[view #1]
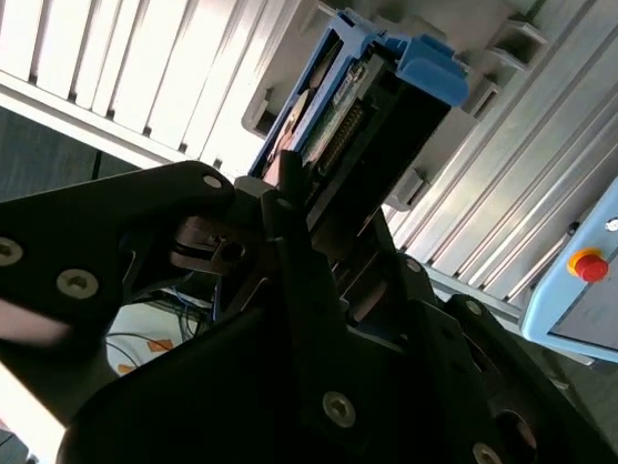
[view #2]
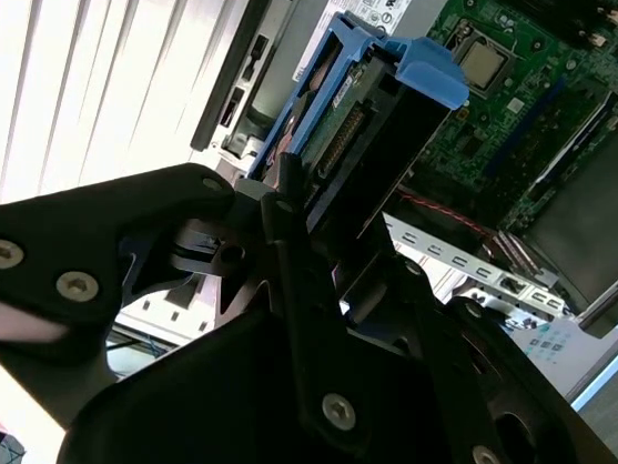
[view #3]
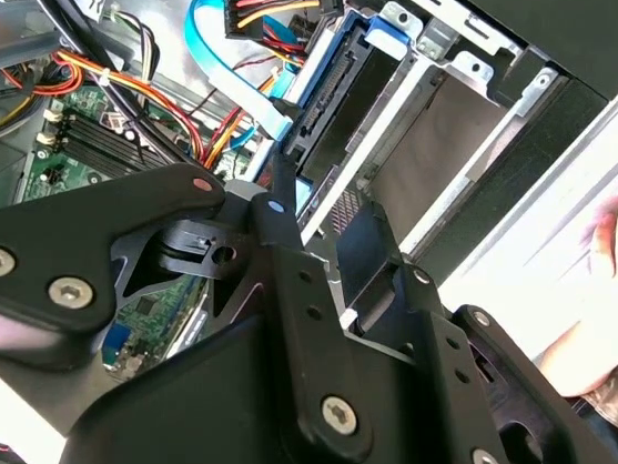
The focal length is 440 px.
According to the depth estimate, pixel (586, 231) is 399 millimeters from the camera.
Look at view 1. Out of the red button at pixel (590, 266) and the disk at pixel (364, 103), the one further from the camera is the red button.
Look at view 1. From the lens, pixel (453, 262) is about 534 millimeters away.
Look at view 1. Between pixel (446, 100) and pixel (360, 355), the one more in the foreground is pixel (360, 355).
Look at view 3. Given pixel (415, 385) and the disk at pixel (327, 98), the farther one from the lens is the disk at pixel (327, 98).
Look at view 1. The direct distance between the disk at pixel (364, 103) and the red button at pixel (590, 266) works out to 450 millimeters.
